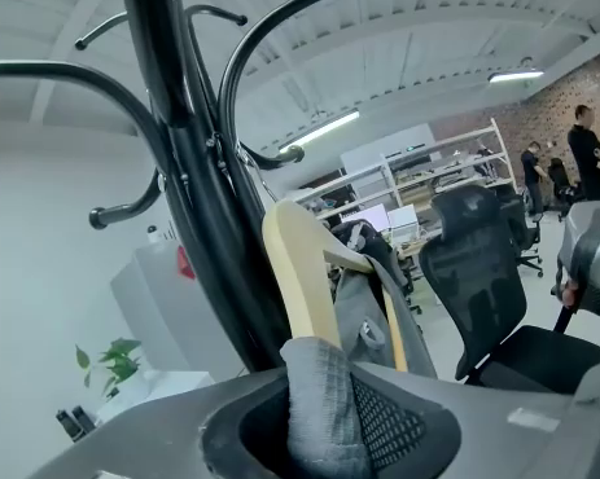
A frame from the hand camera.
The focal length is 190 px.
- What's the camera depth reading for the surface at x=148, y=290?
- about 0.7m
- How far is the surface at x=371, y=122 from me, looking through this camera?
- about 3.0m
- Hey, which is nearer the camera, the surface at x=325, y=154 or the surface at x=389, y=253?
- the surface at x=389, y=253
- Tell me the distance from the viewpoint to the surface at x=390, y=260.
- about 1.5m
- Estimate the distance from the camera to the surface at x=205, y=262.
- about 0.1m
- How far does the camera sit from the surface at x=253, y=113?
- about 2.2m
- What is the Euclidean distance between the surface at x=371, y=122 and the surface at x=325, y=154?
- about 1.0m
